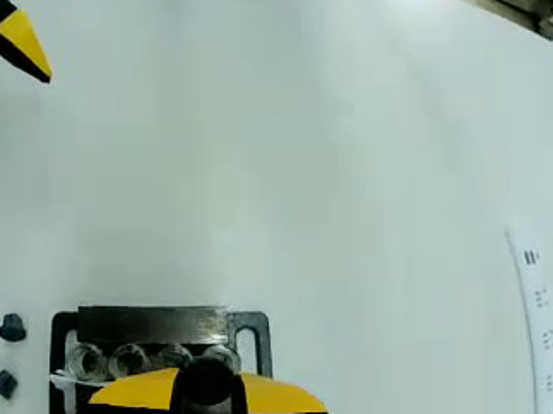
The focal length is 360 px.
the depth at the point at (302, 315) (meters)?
0.235 metres.
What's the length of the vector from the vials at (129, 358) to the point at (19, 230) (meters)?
0.140 metres.
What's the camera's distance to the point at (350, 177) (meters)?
0.295 metres.
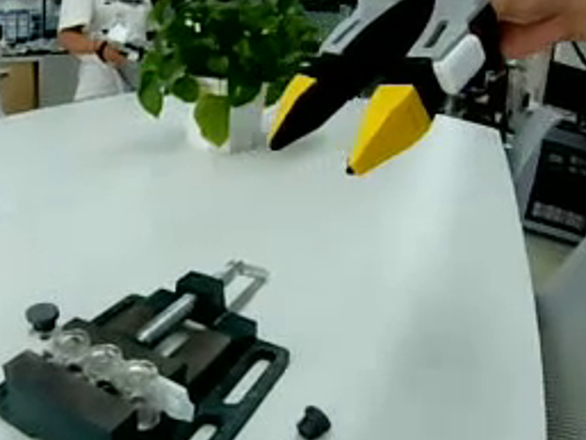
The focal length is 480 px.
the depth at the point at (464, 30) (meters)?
0.236 metres.
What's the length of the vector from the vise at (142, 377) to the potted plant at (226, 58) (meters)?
0.632 metres.
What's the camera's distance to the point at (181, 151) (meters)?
0.822 metres.
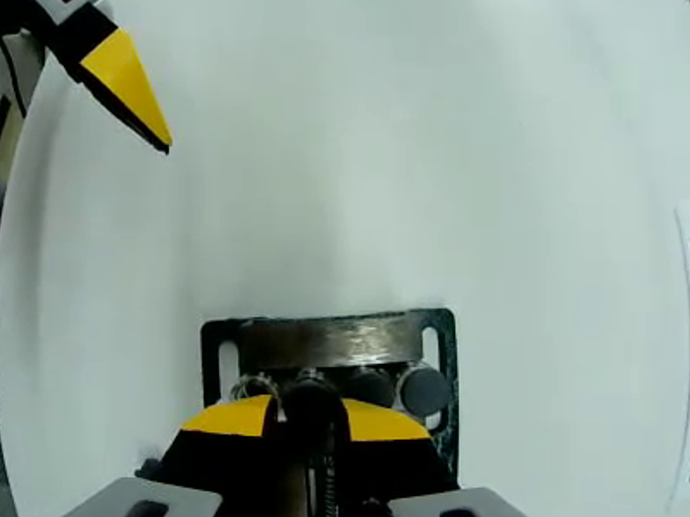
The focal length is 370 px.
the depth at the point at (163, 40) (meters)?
0.228 metres.
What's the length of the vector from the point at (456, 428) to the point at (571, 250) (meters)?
0.138 metres.
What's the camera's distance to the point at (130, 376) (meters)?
0.183 metres.
